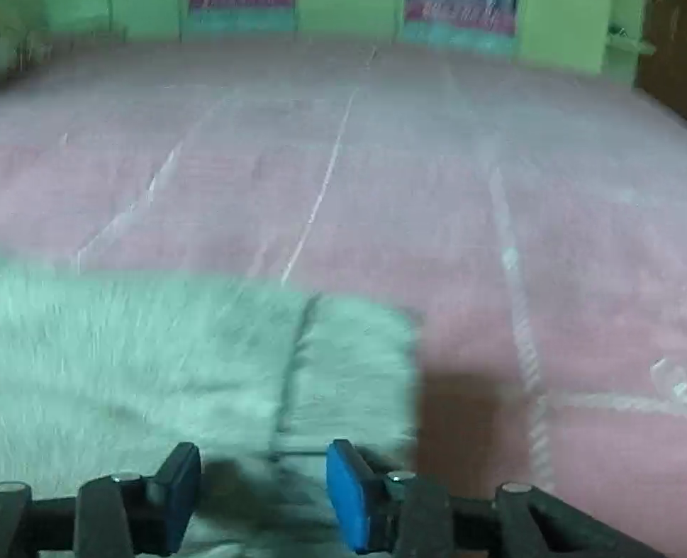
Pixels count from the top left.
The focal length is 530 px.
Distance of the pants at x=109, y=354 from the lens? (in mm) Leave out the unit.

185

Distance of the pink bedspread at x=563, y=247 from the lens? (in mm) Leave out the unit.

402

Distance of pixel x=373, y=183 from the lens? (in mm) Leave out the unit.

466

